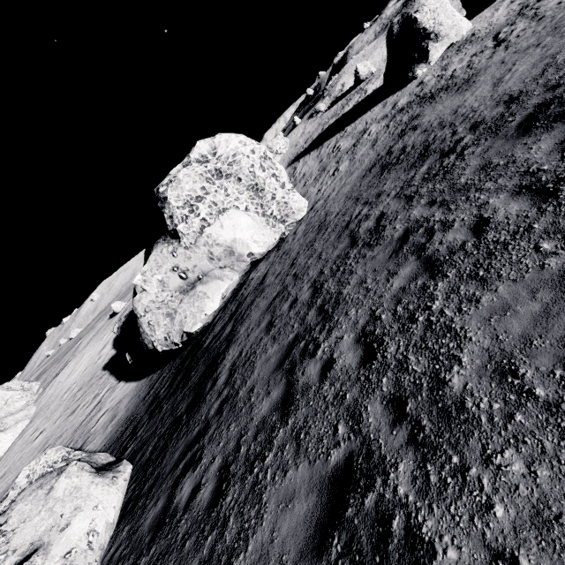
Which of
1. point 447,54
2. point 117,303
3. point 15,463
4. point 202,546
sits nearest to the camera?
point 202,546

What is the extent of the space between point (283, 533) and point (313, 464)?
929 millimetres

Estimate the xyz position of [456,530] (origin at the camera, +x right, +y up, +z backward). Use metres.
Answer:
(1.64, -2.32, -2.65)

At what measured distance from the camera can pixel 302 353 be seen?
703cm

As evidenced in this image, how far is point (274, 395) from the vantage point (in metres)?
6.63

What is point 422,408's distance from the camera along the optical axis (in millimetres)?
3748

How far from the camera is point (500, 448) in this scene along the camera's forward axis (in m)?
2.85

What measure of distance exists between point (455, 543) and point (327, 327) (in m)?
4.62

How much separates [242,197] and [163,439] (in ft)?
38.9

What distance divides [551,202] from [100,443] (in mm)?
25937

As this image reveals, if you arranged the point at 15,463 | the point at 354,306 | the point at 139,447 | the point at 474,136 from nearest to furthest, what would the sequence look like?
the point at 354,306, the point at 474,136, the point at 139,447, the point at 15,463

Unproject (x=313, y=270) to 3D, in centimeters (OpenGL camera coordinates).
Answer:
(117, 45, -1057)

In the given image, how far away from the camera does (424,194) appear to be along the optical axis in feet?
27.2

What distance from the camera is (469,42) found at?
18625 mm

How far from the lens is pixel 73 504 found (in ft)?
25.1

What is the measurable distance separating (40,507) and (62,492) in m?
0.66

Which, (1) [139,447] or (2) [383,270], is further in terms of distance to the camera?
(1) [139,447]

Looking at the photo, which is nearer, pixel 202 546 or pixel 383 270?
pixel 202 546

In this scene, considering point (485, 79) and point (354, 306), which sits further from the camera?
point (485, 79)

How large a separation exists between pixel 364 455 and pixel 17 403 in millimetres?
61147

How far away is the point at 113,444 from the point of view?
16375 mm

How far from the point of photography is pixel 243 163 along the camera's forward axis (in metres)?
15.4

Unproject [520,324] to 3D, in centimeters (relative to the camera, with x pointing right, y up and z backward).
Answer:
(302, -53, -359)
